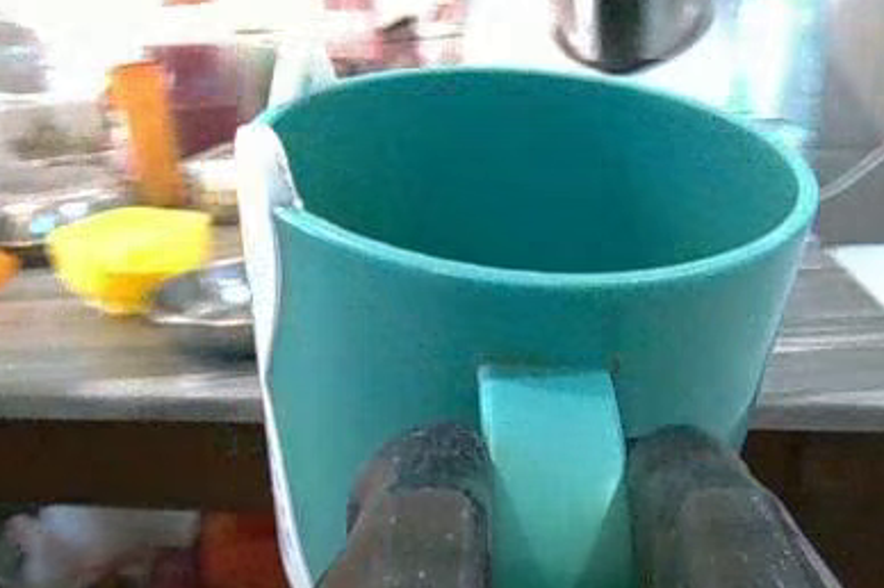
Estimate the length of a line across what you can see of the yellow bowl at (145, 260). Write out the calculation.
Physical span ~ 10.0 cm
Opposite edges: (53, 260), (206, 260)
Span in pixels = 206 - 53 = 153 px
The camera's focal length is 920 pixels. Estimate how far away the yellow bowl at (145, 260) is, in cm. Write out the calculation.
Depth = focal length * physical span / span in pixels = 920 * 10.0 / 153 = 60.1 cm
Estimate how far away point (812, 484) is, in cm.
49.5
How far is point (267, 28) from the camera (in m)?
1.09
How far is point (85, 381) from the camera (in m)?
0.53
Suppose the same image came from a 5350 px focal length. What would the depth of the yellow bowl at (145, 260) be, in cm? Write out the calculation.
Depth = focal length * physical span / span in pixels = 5350 * 10.0 / 153 = 349.7 cm
